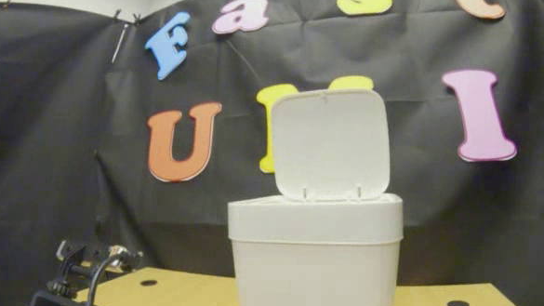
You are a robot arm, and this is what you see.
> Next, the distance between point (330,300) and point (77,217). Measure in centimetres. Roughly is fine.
108 centimetres.
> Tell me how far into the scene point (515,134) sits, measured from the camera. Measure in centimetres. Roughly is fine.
60 centimetres.
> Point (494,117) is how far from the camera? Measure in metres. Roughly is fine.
0.63 metres.
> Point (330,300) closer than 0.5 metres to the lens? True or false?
True.
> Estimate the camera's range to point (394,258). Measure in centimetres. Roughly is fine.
27 centimetres.
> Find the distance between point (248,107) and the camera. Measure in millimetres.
955 millimetres.
